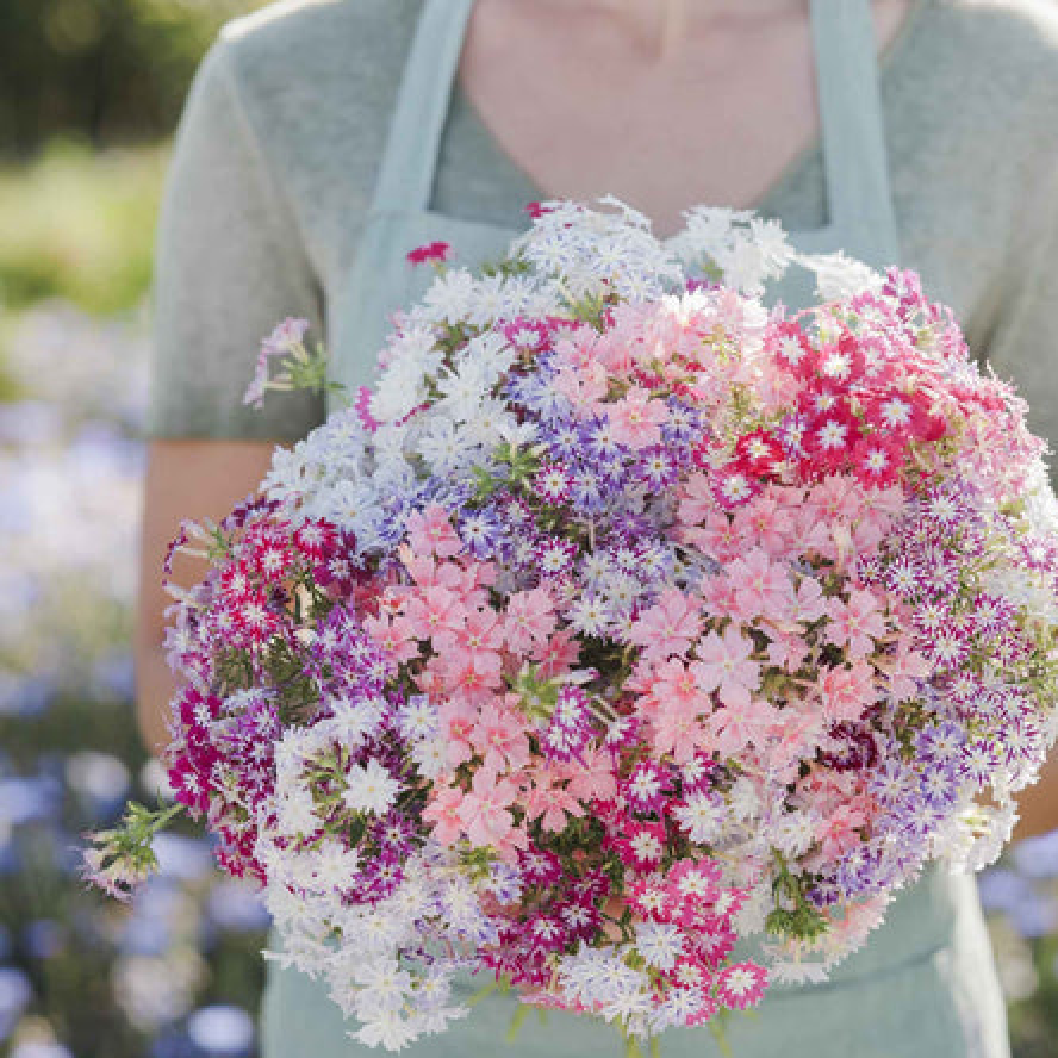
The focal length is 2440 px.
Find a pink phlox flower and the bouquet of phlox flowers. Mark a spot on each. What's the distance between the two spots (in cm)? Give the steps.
Pink phlox flower: at (489, 808), depth ≈ 75.1 cm
Bouquet of phlox flowers: at (630, 630), depth ≈ 76.3 cm
Difference in the image plane ≈ 7.0 cm
Depth difference = 76.3 - 75.1 = 1.2 cm
Straight-line distance = sqrt(difference in the image plane^2 + depth difference^2) = sqrt(7.0^2 + 1.2^2) = 7.1 cm
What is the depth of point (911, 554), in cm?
78.1
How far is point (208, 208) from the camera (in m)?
1.052
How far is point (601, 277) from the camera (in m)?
0.823
